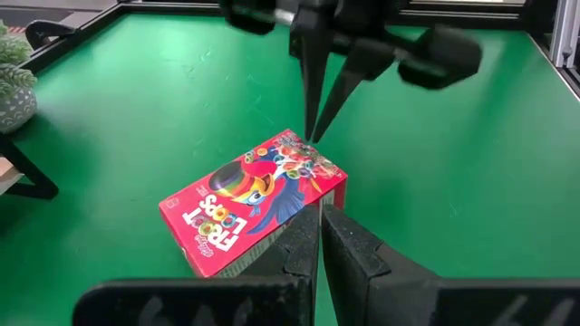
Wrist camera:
Estimate the real-world distance between the spot at pixel (52, 92) and the spot at pixel (185, 14).
1: 101.6 centimeters
2: 28.5 centimeters
3: 53.8 centimeters
=> 2
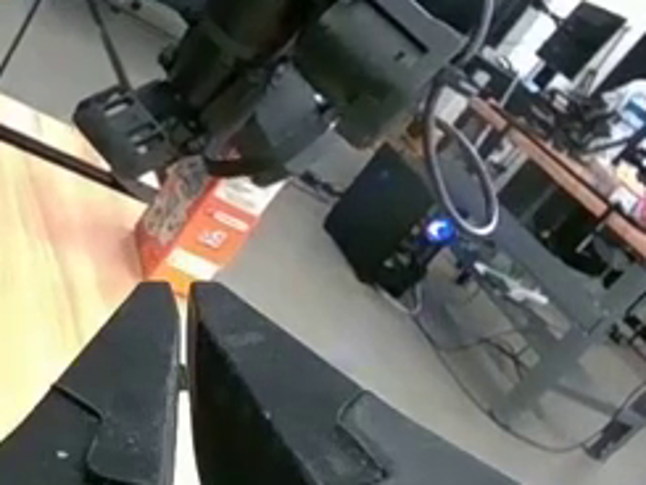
Estimate the real-world distance between the spot at pixel (412, 93) and the spot at pixel (552, 143).
1: 342.5 centimeters
2: 634.1 centimeters
3: 185.0 centimeters
4: 1174.2 centimeters
=> 1
